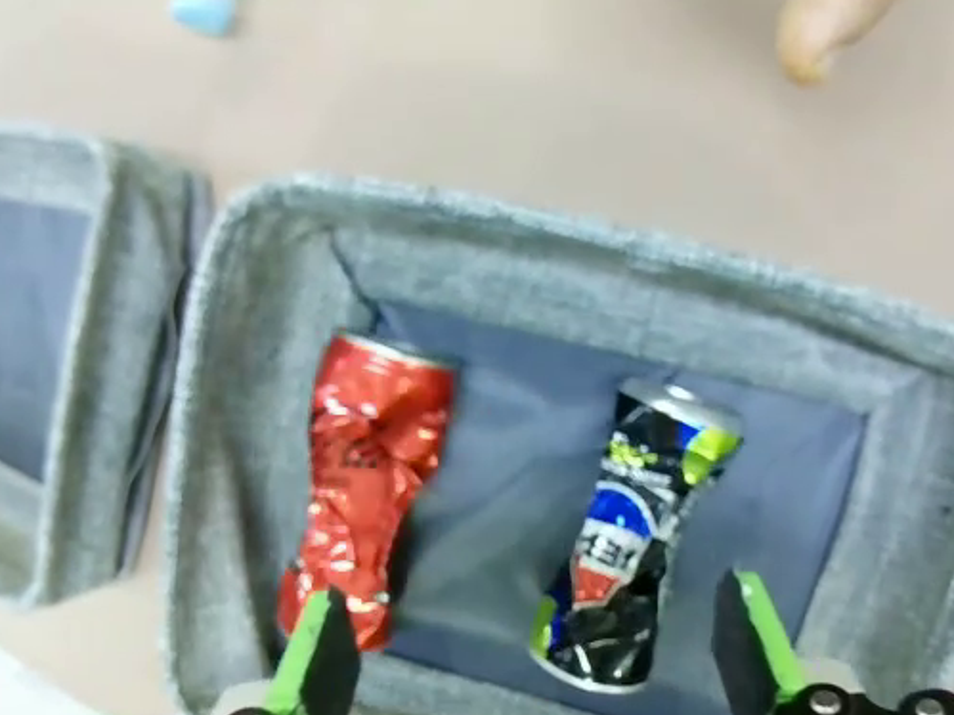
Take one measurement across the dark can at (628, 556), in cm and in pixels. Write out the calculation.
Real size ≈ 11.3 cm
Endpoints: (580, 687), (688, 393)
Size in pixels = √((688 - 580)² + (687 - 393)²) = 313 px
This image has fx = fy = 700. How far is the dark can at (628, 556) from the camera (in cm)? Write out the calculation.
Depth = focal length × real size / size in pixels = 700 × 11.3 / 313 = 25.3 cm
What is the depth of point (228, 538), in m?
0.268
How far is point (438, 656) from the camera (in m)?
0.303
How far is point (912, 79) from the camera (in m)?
0.247
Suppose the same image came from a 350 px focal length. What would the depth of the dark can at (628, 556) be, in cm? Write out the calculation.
Depth = focal length × real size / size in pixels = 350 × 11.3 / 313 = 12.6 cm
